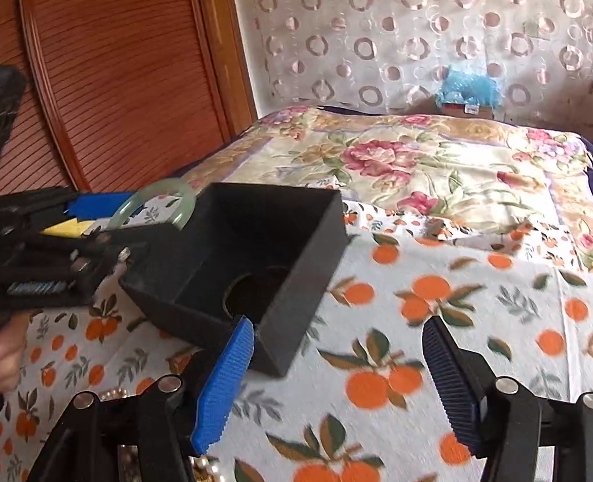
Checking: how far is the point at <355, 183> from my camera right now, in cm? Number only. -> 87.4
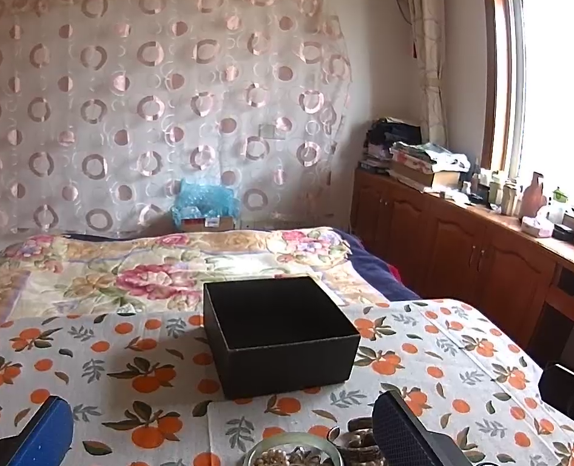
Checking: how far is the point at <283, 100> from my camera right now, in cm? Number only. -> 214.4
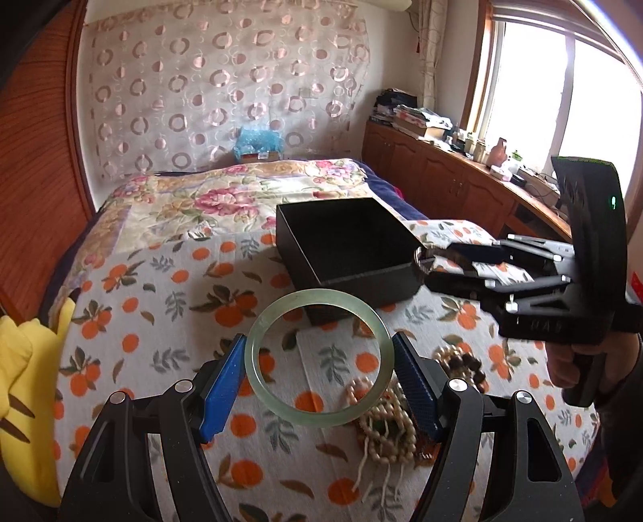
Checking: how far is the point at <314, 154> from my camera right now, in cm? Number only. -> 196.8
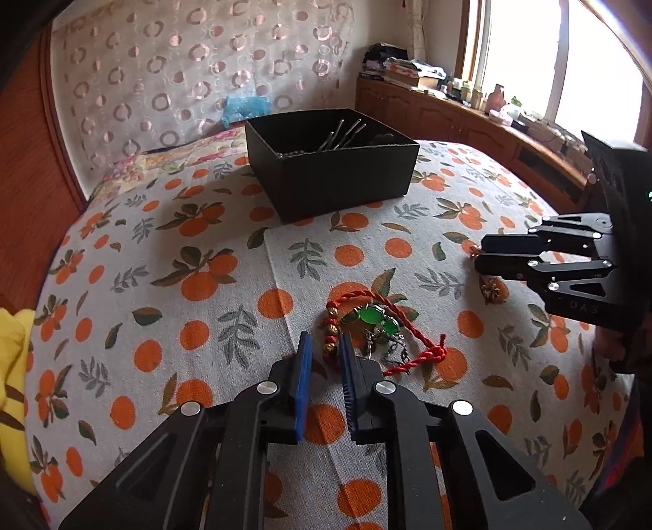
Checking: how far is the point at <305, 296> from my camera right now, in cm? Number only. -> 15.0
